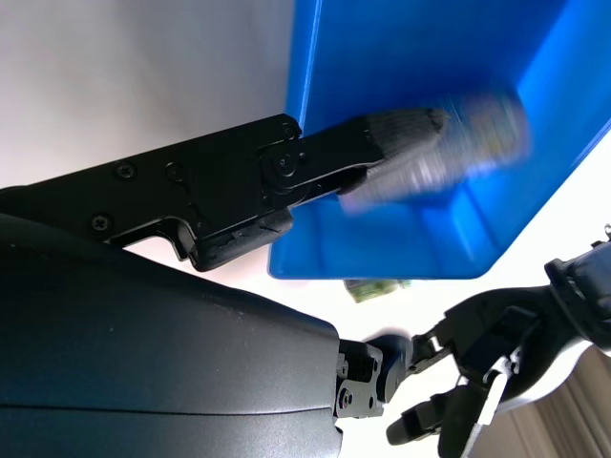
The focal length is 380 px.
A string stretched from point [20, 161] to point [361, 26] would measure 22 cm.
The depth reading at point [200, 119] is 23 cm.
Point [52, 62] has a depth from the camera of 19 cm.
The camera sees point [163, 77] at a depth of 21 cm.
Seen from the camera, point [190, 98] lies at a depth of 22 cm.
